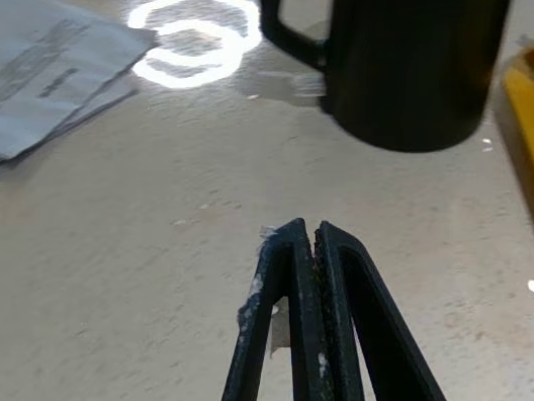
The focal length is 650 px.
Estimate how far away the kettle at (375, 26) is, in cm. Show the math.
Real size ~ 17.3 cm
Opposite edges: (261, 26), (504, 26)
Size in the image = 504 - 261 = 243 px
Depth = focal length * real size / size in the image = 650 * 17.3 / 243 = 46.3 cm
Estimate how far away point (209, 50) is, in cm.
60.7
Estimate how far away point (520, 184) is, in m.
0.488
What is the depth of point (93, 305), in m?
0.427
